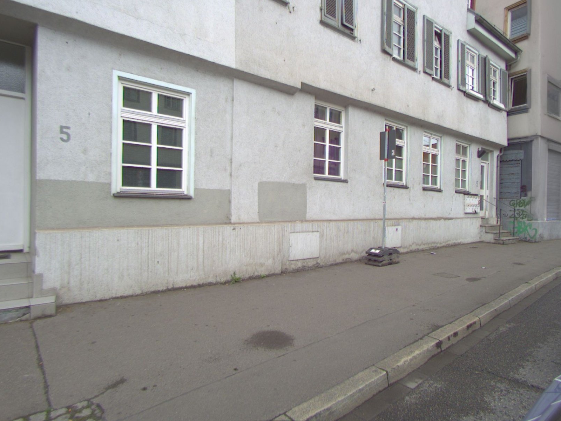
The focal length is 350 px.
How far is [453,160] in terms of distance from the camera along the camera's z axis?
11146 millimetres

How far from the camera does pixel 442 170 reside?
35.5ft

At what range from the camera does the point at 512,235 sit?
41.3ft

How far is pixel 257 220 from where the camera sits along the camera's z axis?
20.9ft

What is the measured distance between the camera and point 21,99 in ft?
16.4

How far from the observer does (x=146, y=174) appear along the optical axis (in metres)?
5.34

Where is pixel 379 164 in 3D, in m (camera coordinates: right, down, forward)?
(2.48, -1.12, 8.71)

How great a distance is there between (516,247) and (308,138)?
8.27 metres

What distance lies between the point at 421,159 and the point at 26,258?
30.7 ft

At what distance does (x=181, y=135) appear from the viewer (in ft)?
18.4

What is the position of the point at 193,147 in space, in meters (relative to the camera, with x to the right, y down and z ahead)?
(-1.40, -0.98, 5.63)

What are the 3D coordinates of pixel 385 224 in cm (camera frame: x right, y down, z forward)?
(240, 29, 791)

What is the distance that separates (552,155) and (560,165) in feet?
2.52

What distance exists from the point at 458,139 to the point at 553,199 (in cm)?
577

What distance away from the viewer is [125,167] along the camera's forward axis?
200 inches

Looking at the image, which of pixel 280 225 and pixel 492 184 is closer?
pixel 280 225

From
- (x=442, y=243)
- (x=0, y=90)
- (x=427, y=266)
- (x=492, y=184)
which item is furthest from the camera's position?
(x=492, y=184)

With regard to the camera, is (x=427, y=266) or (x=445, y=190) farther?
(x=445, y=190)

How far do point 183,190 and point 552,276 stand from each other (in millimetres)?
7341

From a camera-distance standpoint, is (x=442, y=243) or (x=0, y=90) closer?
(x=0, y=90)

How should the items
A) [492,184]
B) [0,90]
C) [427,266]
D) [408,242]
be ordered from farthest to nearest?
[492,184]
[408,242]
[427,266]
[0,90]

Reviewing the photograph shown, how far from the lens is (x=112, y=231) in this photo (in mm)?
4759

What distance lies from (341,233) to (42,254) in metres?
5.42
